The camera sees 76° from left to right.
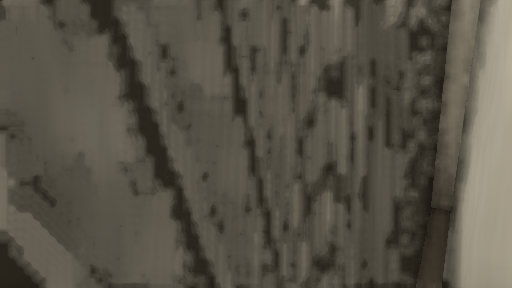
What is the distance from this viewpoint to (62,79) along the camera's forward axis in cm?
7.4

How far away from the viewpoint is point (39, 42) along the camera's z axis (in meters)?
0.069

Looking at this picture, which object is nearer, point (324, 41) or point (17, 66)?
point (17, 66)

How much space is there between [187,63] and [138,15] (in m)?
0.022

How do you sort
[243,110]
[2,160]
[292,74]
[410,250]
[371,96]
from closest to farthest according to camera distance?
[2,160]
[243,110]
[292,74]
[371,96]
[410,250]

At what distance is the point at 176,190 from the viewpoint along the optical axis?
10.9cm

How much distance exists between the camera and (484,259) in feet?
0.633

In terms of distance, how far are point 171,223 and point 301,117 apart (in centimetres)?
10.6

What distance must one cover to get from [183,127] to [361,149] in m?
0.248

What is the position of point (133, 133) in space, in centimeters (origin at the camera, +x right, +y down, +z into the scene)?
(-3.5, -0.3, 9.2)

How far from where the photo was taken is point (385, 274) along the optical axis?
571 mm

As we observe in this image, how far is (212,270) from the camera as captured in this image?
13.2cm

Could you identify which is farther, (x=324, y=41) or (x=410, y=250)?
(x=410, y=250)

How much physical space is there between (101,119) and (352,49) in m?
0.221

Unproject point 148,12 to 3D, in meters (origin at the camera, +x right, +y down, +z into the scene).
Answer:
(-0.030, -0.037, 0.092)

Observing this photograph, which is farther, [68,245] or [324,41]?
[324,41]

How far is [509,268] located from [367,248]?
0.297m

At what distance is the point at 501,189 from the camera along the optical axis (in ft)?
0.541

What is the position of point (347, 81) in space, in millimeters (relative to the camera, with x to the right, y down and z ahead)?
(72, -49, 257)

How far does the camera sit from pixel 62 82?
74mm

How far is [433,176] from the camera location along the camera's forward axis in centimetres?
174.1

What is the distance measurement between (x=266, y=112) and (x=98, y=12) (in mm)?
88

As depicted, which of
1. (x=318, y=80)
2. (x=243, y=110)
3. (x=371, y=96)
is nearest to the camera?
(x=243, y=110)
